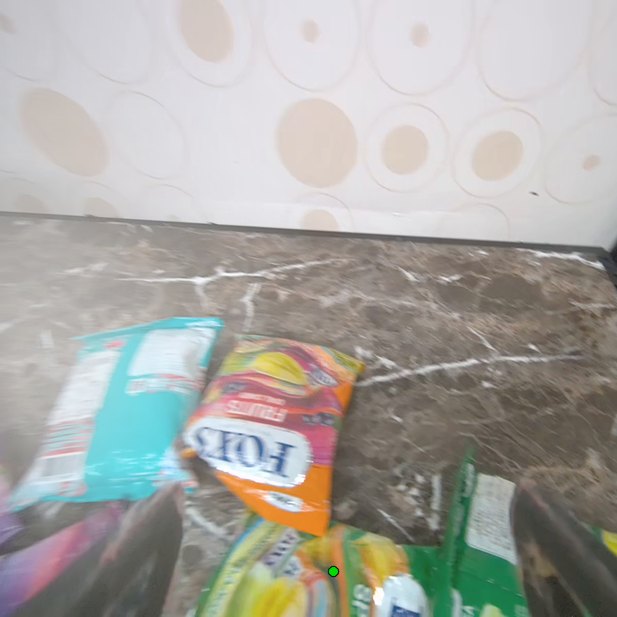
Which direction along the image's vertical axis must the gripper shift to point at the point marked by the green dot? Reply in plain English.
Judging by the wrist camera, the tool tip reaches alignment with the point marked by the green dot by moving down.
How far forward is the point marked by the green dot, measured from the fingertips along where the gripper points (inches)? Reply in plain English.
Projected onto the approach axis, the distance from the fingertips to the point marked by the green dot comes to 2.4 in.
